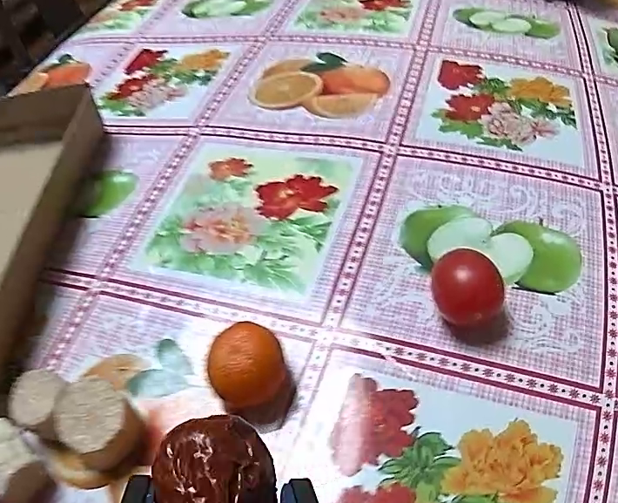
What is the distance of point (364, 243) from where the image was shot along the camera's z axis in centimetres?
25.3

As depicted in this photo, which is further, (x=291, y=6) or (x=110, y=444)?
(x=291, y=6)

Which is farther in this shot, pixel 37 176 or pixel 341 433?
pixel 37 176

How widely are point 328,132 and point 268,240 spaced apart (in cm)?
8.8

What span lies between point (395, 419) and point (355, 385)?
0.022 metres

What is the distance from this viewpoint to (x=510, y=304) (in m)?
0.221

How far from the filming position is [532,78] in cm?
33.2

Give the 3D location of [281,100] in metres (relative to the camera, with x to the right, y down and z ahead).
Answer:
(-0.015, -0.098, 0.340)

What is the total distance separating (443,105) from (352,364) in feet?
0.606

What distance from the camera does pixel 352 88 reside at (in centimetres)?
34.0

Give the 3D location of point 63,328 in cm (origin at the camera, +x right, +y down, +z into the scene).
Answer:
(-12.1, 3.6, 24.5)

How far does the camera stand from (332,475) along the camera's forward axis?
183 mm

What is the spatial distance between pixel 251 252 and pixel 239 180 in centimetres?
5.4

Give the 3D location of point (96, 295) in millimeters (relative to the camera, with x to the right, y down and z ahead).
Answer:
(-107, 21, 255)

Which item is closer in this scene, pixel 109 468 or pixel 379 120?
pixel 109 468

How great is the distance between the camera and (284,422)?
199 mm

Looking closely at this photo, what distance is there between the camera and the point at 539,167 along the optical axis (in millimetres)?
273

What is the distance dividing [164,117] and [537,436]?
295mm

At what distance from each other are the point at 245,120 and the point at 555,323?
217mm

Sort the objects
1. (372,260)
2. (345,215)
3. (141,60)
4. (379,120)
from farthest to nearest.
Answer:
(141,60), (379,120), (345,215), (372,260)

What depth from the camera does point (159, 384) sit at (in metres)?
0.218

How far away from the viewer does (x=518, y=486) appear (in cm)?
17.0

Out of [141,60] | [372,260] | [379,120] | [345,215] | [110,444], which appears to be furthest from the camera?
[141,60]
